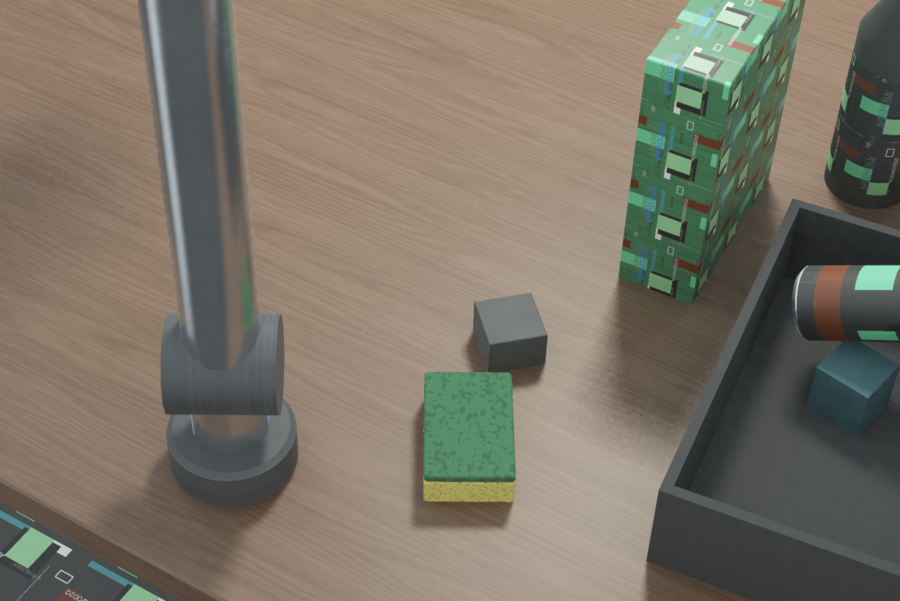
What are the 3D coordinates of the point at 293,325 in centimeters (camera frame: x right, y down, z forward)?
(-11.6, 1.8, 125.4)

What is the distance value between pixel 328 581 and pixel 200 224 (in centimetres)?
26.3

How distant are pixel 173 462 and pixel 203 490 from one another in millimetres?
29

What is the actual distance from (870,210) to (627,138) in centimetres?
20.7

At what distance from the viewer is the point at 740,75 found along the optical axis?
114.3 cm

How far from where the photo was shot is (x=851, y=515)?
3.732 feet

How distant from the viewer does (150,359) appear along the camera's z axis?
1.227 meters

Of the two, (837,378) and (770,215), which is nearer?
(837,378)

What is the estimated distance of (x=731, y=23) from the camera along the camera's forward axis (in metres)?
1.176

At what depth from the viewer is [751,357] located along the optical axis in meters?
1.236

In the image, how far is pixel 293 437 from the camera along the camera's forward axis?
3.732 feet

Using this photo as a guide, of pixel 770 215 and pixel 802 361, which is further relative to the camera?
pixel 770 215

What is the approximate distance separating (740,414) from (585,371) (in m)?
0.116

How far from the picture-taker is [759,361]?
1234mm

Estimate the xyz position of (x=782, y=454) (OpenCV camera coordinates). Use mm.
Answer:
(230, 107, 1173)

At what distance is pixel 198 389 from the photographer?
106.6 cm
